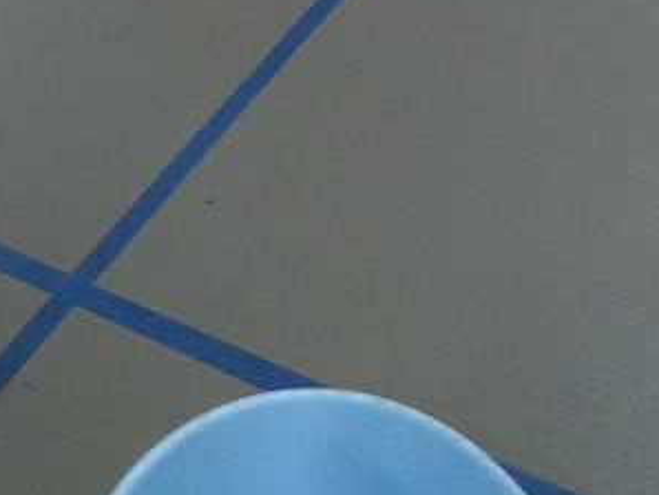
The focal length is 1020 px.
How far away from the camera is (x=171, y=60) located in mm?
428

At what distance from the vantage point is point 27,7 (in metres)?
0.46

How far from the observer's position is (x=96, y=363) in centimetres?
32.6

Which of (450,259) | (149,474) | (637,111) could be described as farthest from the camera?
(637,111)

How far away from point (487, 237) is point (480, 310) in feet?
0.10

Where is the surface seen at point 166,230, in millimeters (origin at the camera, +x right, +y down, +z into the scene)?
(-58, -6, 363)

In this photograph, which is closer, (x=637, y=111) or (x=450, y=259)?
(x=450, y=259)

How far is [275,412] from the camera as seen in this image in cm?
18.4

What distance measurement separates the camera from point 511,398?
0.31 m

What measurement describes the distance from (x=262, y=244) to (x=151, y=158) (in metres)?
0.07

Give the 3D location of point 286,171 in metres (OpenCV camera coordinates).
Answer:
(-0.016, -0.029, 0.380)

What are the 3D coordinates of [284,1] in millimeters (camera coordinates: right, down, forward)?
(-20, -110, 452)

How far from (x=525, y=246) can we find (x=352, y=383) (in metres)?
0.08

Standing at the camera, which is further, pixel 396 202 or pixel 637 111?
pixel 637 111

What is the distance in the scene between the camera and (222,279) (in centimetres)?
34.7

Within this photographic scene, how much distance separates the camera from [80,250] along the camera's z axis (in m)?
0.36

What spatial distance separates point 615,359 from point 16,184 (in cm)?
22.4

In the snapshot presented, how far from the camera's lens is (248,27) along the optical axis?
440 mm

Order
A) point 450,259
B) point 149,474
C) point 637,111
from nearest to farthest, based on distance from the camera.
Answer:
point 149,474, point 450,259, point 637,111

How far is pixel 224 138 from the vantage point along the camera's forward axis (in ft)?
1.29

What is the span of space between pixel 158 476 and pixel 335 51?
0.28 m

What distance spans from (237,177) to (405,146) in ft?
0.21
